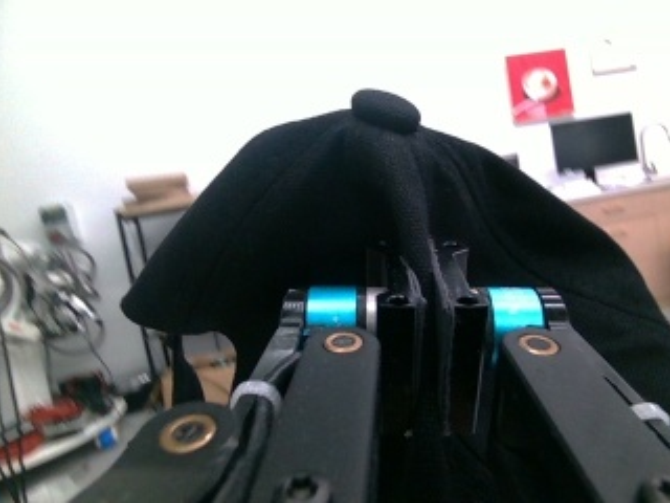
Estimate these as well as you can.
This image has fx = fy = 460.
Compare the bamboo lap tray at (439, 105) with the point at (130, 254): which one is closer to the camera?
bamboo lap tray not found
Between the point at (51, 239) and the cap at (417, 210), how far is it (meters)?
3.53
